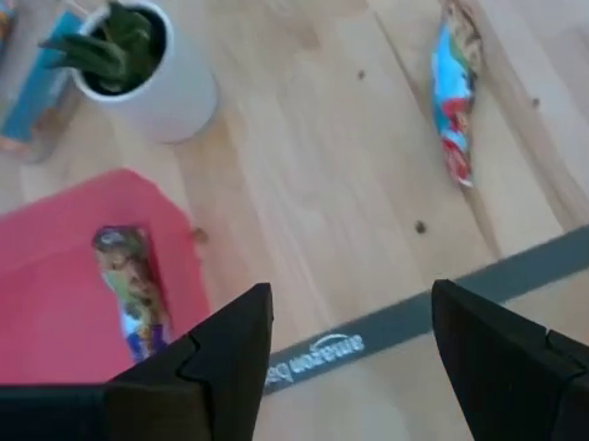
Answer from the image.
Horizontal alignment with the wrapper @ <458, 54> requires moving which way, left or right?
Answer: The wrapper @ <458, 54>? right.
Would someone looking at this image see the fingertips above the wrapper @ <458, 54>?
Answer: No.
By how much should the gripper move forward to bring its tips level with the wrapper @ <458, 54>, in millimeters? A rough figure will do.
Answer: Roughly 191 millimeters.
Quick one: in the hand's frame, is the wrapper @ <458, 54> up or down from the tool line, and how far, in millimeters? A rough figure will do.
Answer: The gripper should go 73 millimeters up.
